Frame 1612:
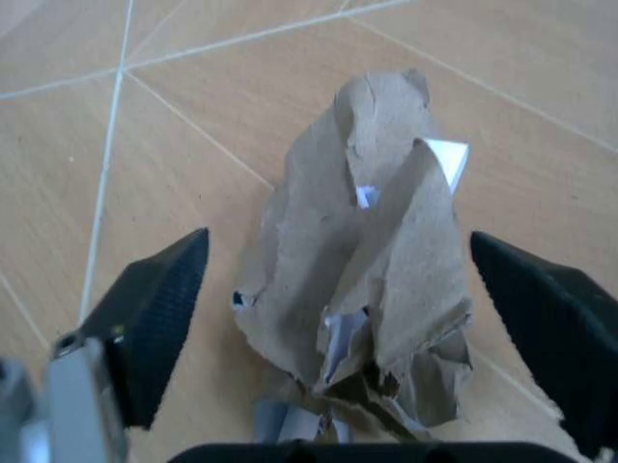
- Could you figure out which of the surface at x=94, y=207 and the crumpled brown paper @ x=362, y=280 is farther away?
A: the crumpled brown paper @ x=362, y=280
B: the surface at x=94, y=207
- B
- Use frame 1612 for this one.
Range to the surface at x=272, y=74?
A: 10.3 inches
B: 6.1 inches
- A
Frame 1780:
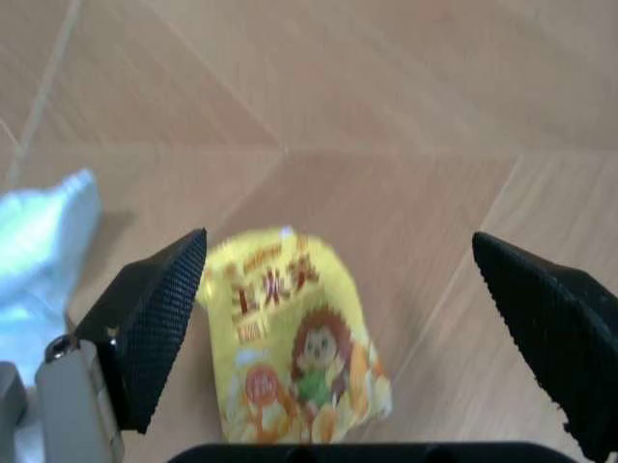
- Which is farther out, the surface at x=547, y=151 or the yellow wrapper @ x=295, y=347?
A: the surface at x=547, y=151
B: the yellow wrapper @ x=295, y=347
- A
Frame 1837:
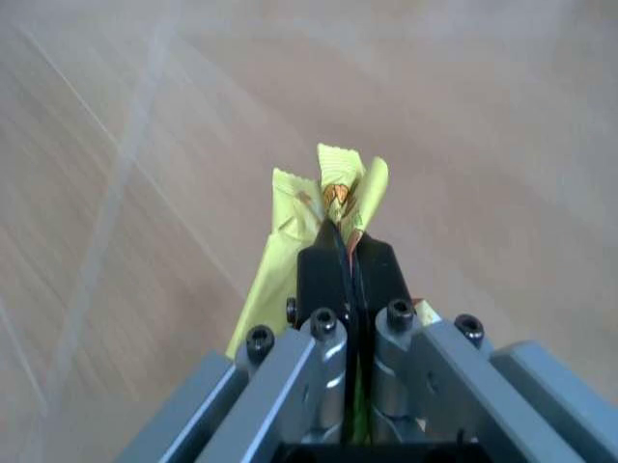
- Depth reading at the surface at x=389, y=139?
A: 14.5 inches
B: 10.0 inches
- A
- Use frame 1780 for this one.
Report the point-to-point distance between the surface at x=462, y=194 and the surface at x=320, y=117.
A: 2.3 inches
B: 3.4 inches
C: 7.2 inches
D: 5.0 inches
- D
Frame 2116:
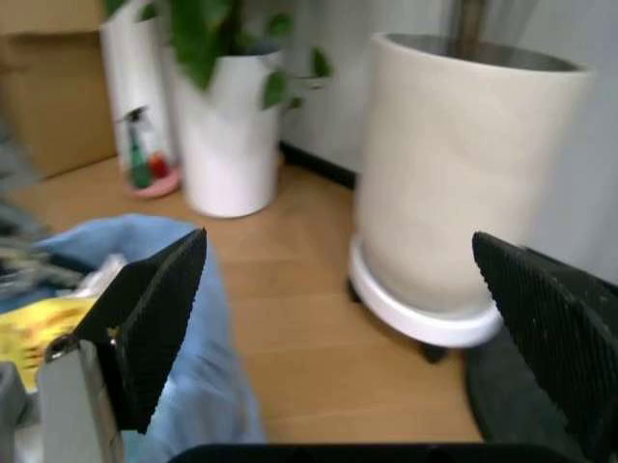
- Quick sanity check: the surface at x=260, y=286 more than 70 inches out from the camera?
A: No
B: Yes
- A
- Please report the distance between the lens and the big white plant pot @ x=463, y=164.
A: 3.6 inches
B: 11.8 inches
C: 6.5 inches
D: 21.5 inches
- D
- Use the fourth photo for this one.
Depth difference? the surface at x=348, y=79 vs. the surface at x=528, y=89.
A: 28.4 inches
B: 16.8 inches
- A
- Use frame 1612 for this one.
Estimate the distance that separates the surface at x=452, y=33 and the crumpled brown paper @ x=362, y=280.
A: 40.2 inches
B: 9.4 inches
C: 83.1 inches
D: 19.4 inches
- B
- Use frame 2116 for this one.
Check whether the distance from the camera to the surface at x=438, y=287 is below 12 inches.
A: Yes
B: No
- B
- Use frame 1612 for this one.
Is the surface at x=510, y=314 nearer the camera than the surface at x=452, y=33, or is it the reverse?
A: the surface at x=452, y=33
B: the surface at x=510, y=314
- B
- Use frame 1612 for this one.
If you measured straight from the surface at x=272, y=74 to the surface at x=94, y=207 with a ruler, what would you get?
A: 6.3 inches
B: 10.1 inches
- A
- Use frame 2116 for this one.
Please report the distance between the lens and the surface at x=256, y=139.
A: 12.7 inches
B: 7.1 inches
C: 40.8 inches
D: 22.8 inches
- C
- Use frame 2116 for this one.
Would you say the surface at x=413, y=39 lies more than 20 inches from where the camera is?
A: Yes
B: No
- A
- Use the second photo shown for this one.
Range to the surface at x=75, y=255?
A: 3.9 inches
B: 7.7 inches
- B
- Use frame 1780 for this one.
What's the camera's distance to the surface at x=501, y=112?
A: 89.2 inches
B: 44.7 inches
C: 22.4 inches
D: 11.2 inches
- D
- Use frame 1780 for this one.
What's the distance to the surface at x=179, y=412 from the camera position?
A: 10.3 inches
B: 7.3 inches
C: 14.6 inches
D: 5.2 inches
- B
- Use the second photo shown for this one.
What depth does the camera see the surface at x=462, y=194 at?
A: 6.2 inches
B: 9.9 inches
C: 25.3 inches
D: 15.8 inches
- B
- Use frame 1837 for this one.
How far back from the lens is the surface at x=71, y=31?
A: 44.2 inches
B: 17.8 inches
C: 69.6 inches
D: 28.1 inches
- B
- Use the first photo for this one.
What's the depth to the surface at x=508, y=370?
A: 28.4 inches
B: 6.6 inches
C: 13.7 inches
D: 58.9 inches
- B
